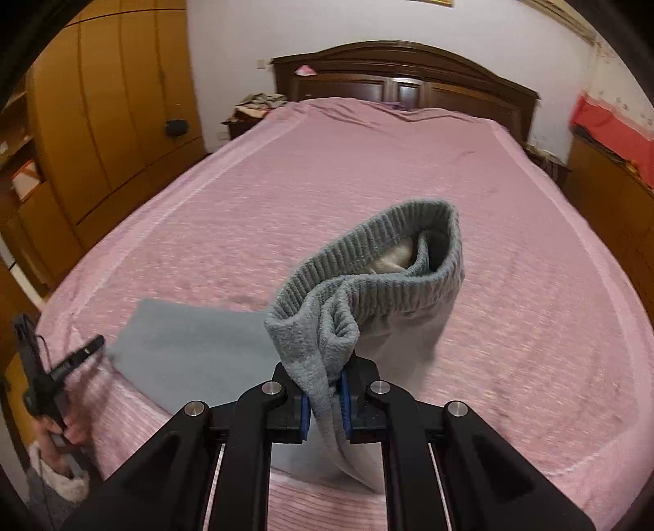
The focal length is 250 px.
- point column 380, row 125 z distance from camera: 117.4 cm
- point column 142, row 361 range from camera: 28.3 cm
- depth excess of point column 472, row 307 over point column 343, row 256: 21.4 cm
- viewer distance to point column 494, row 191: 60.9 cm
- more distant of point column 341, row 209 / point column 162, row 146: Point column 162, row 146
